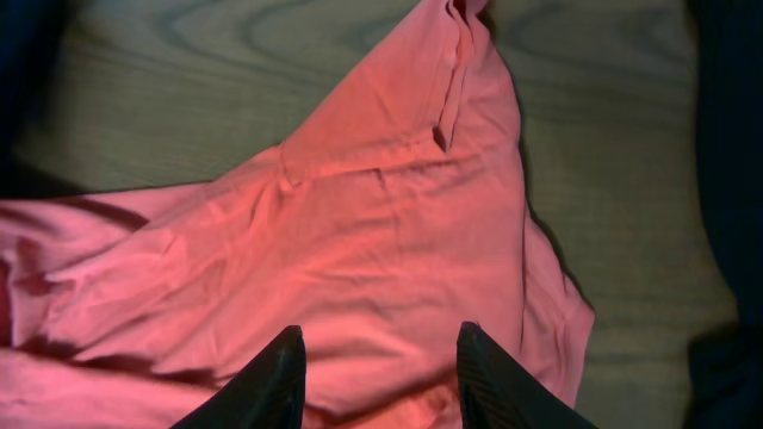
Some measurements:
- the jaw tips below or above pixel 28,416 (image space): above
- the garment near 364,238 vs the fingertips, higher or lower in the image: higher
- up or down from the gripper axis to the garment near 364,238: down
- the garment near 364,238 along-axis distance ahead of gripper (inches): 8.3
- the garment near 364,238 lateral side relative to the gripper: left
